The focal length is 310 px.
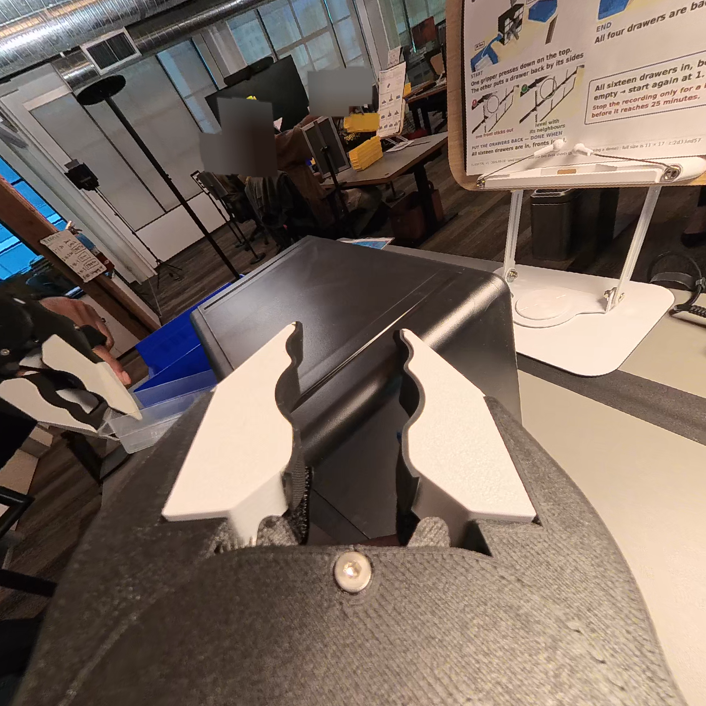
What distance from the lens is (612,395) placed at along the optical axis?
1.014 ft

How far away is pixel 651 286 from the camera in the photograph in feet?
1.235

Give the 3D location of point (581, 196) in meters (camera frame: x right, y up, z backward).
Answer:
(1.203, 0.824, -1.643)

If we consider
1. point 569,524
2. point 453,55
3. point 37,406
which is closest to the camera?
point 569,524

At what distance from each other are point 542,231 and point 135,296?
162.08 inches

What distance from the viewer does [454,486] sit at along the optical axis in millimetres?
68

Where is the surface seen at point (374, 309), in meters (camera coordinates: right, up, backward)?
(0.013, 0.027, -0.191)

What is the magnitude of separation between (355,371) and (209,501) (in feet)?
0.327

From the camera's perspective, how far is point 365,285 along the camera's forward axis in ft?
0.718

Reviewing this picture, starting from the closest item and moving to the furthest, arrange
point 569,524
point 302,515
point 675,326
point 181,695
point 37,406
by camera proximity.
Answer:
point 181,695 → point 569,524 → point 302,515 → point 37,406 → point 675,326

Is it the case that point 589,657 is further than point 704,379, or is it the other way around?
point 704,379

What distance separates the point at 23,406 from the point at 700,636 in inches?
20.68

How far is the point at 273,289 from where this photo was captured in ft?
0.916

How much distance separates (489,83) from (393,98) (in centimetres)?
275.8

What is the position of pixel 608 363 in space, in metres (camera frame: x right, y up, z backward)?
(0.273, -0.011, -0.330)

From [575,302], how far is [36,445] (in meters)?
3.890

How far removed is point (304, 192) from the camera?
222.0cm

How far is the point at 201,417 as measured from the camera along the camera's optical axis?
0.274 ft

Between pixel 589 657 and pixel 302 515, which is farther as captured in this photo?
pixel 302 515

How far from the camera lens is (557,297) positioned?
1.377 ft

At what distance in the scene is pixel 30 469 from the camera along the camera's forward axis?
253.6 centimetres

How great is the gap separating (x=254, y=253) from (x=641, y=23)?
4.503 m

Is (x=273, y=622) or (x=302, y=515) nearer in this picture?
(x=273, y=622)
